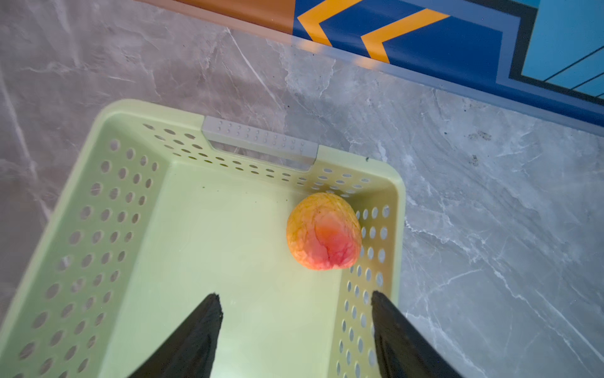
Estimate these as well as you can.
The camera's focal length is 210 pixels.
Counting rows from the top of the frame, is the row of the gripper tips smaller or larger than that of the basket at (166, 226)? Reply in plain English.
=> The row number is larger for the gripper tips.
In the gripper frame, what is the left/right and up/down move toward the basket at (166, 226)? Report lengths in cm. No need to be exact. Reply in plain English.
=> The gripper should go 12 cm left and 3 cm down.
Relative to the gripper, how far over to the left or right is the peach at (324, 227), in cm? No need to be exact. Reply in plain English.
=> 2 cm right, more or less.
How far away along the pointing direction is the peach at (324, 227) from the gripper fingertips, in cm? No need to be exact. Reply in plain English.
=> Looks like 6 cm.
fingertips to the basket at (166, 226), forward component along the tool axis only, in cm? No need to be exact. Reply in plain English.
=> 10 cm more.
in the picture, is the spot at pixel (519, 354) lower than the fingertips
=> Yes.
